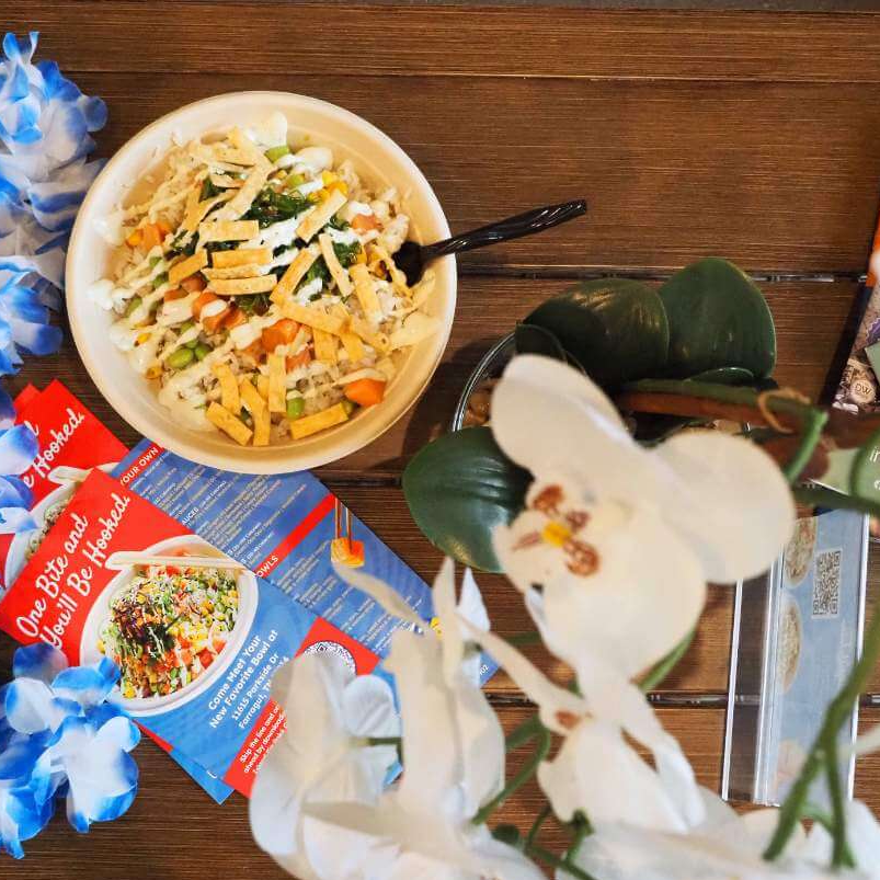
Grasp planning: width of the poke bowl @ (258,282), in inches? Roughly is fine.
Looks like 7 inches.
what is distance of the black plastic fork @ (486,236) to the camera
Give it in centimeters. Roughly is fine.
About 64 centimeters from the camera.
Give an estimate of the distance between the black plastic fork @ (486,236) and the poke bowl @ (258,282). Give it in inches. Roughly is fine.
Approximately 4 inches.
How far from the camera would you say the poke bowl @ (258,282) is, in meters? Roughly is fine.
Estimated at 0.66 meters.
